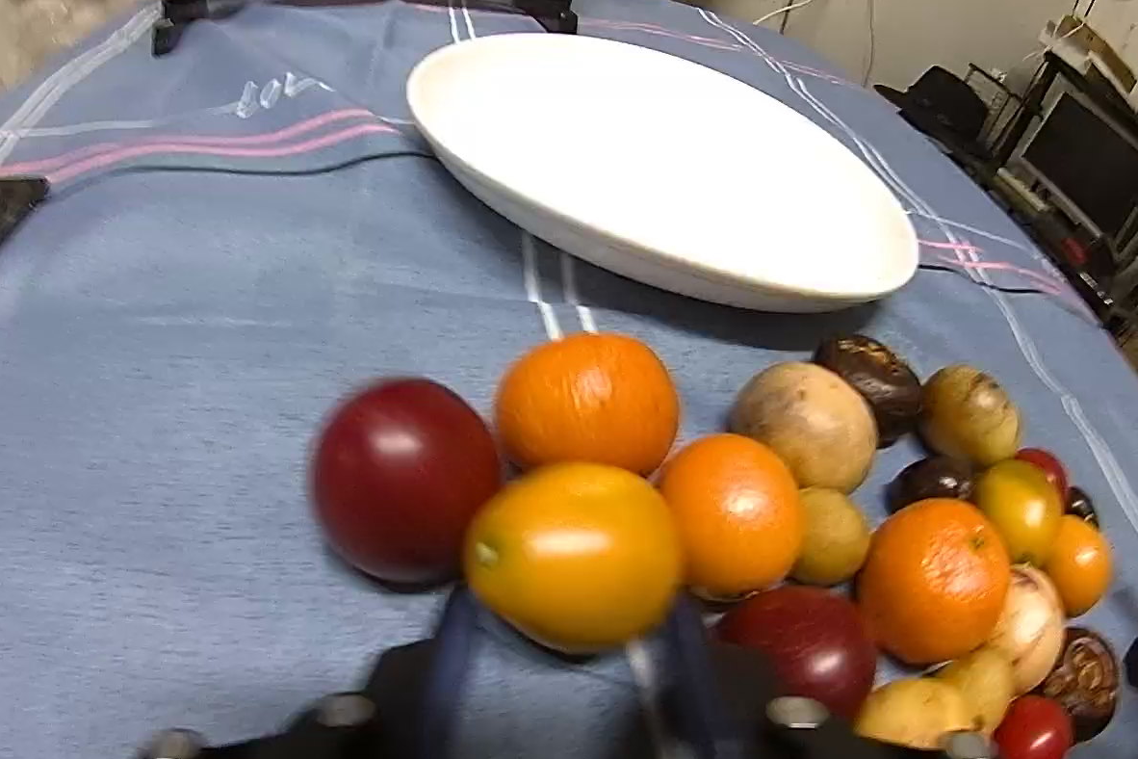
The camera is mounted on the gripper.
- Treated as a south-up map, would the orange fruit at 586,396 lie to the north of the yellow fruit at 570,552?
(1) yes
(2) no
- 2
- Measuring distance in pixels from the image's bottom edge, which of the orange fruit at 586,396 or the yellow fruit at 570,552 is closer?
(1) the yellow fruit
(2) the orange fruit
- 1
